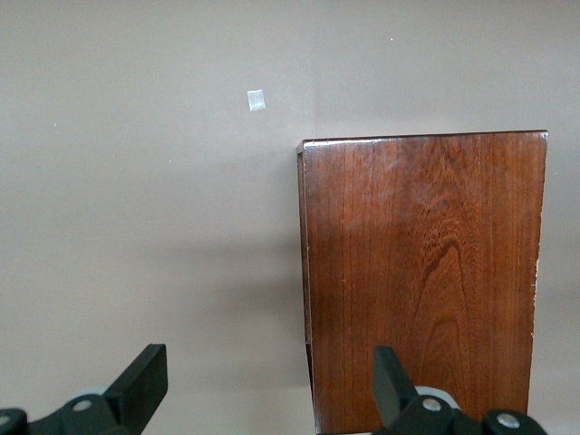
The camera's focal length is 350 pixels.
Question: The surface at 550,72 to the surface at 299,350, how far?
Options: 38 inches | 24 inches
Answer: 24 inches

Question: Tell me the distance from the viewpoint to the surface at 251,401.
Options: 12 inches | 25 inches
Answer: 25 inches

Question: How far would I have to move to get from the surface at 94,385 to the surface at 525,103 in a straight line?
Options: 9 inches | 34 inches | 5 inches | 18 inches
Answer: 34 inches

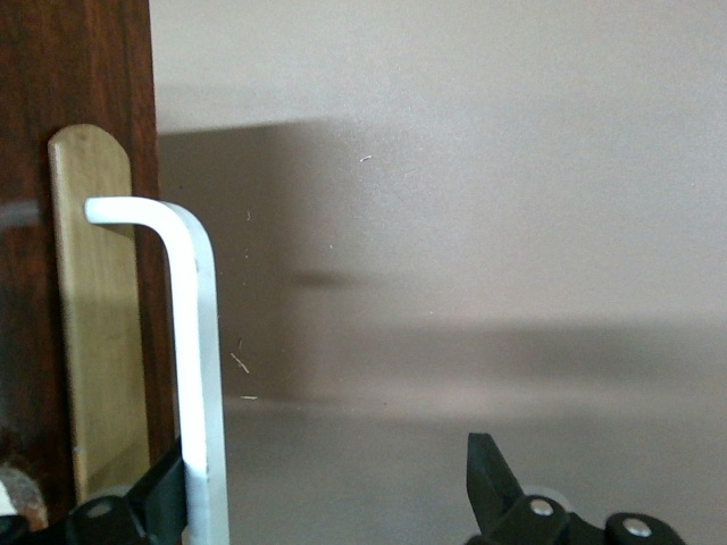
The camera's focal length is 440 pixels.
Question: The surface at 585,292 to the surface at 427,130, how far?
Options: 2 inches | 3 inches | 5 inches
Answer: 5 inches

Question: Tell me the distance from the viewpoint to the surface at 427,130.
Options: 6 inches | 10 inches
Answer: 10 inches

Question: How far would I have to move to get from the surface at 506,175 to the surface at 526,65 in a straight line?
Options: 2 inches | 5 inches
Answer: 2 inches

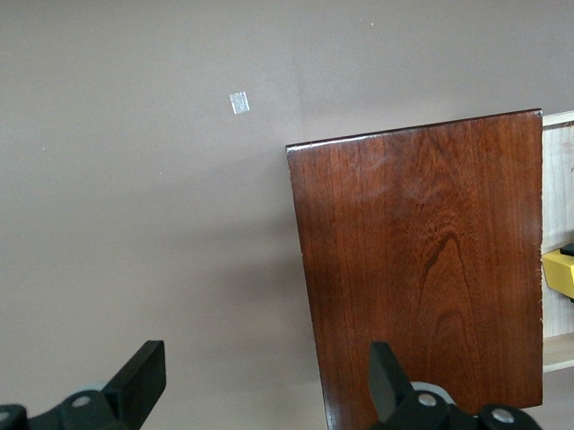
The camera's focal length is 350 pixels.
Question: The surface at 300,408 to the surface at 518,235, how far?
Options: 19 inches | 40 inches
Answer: 19 inches

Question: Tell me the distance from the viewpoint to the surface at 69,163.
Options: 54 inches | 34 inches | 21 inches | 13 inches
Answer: 21 inches

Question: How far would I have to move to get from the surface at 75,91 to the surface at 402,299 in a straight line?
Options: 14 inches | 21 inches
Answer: 21 inches

